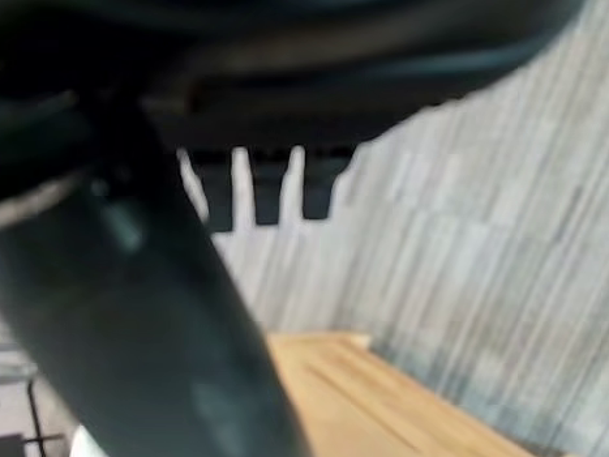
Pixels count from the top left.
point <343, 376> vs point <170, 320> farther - point <343, 376>
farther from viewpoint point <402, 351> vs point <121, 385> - point <402, 351>
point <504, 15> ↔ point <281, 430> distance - 8.5 cm
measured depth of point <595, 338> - 56.3 cm
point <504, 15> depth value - 5.5 cm
